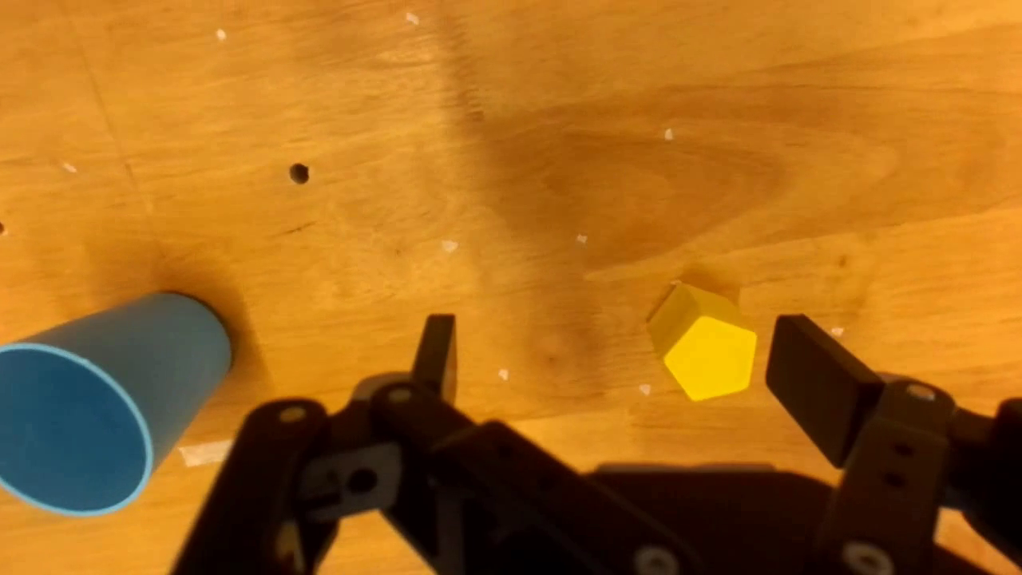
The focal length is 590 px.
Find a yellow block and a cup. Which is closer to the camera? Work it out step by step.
Yellow block: at (704, 338), depth ~ 24.3 cm
Cup: at (112, 378), depth ~ 21.5 cm
Depths: 21.5 < 24.3
Closer to the camera: cup
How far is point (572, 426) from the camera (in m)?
0.303
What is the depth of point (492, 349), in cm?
29.3
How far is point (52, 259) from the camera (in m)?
0.295
